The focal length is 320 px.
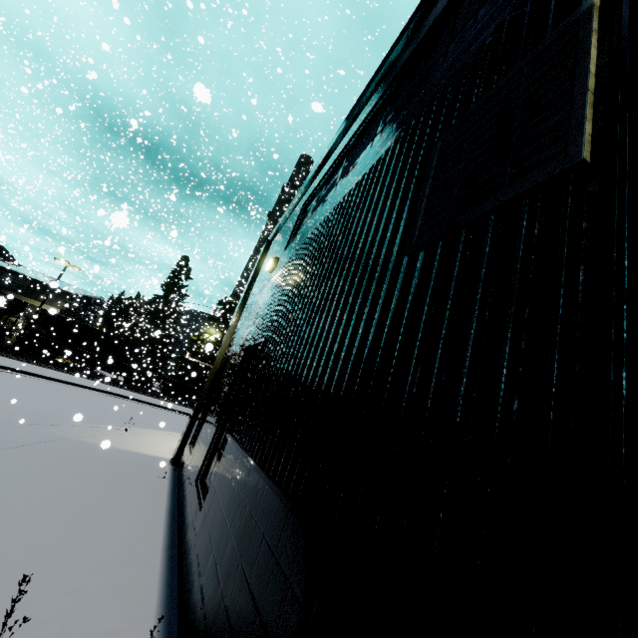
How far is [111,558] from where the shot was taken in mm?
3895

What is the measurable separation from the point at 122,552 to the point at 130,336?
46.7 m

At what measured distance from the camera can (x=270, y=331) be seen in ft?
16.7

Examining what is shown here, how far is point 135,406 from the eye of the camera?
21656 millimetres

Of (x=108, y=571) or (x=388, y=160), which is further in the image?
(x=108, y=571)

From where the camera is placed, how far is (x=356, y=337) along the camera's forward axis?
7.43 ft

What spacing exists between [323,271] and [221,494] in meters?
2.86

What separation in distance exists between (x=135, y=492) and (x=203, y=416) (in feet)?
9.64

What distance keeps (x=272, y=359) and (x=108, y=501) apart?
4077 millimetres

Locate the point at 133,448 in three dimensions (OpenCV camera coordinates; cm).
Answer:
(-549, 381, 942)

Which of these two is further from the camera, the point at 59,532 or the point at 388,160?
the point at 59,532

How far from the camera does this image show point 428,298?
1692 millimetres

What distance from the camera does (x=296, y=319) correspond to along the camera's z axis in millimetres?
3949

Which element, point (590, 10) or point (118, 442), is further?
point (118, 442)

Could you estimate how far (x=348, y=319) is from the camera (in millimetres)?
2520

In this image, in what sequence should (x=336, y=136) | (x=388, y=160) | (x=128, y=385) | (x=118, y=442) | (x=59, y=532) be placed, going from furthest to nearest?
(x=128, y=385) → (x=118, y=442) → (x=336, y=136) → (x=59, y=532) → (x=388, y=160)

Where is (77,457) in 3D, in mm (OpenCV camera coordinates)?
(-5340, 3050, 7047)

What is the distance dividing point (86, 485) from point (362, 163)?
710cm

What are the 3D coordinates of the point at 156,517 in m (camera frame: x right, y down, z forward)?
(-2.76, 3.37, 5.41)

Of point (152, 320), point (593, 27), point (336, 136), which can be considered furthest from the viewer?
point (152, 320)

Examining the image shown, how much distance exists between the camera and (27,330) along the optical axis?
1203 inches

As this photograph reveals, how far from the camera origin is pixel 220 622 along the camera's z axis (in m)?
2.33

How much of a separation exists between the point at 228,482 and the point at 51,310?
22.8ft
